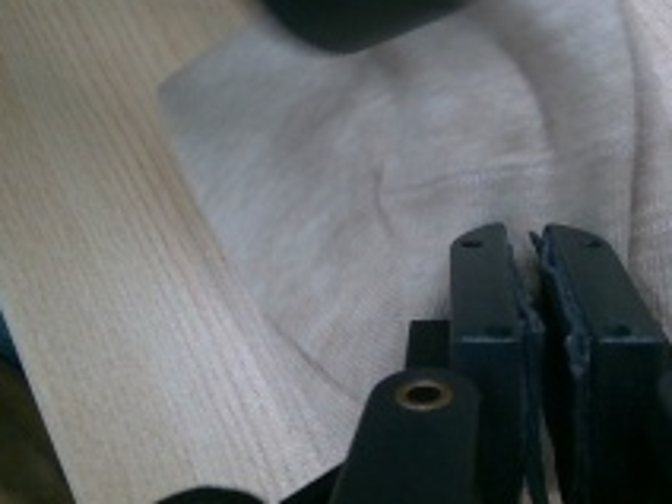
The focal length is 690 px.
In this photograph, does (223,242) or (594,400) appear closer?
(594,400)

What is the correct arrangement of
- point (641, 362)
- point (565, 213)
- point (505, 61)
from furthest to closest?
point (505, 61)
point (565, 213)
point (641, 362)

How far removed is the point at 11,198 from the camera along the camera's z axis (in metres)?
0.166

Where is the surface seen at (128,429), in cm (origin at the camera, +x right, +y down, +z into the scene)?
(-3.8, 3.3, 13.9)

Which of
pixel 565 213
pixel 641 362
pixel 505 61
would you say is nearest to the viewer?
pixel 641 362

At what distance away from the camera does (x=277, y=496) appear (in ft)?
0.410

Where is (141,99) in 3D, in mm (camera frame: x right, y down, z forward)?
(-42, -34, 163)

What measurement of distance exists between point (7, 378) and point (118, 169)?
0.121 meters

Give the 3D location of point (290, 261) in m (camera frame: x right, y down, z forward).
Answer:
(-0.008, 0.002, 0.138)

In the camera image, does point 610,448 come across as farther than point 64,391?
No

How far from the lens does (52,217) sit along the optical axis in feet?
0.527

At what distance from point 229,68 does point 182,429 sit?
0.077m

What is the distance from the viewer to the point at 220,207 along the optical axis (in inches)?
5.80

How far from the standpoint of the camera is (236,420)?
0.433ft

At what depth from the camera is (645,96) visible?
12.3cm

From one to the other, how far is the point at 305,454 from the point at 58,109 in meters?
0.099

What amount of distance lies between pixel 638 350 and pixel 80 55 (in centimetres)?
15.2

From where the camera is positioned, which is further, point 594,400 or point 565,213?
point 565,213

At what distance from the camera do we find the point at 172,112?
159 mm

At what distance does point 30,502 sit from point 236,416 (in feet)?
0.289

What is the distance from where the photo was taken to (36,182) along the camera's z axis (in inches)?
6.49

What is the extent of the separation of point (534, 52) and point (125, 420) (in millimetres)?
106

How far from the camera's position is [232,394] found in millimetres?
134
